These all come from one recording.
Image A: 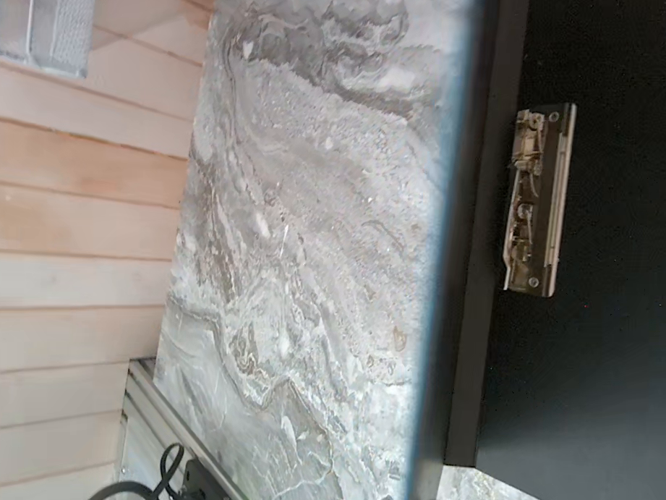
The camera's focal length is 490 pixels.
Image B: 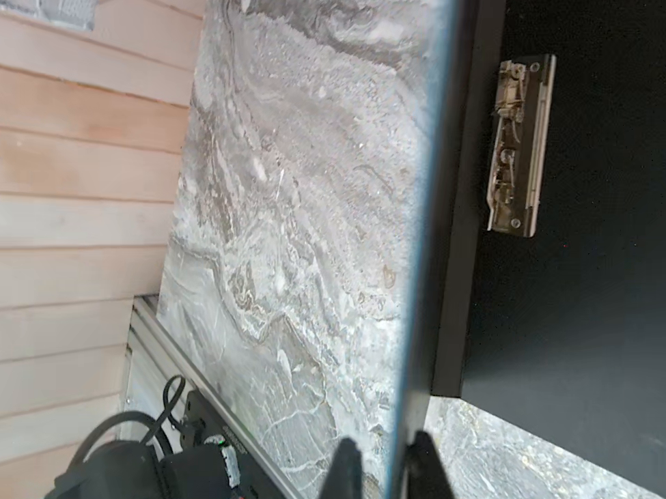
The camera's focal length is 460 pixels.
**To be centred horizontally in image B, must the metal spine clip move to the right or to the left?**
Left

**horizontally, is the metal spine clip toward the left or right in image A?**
Right

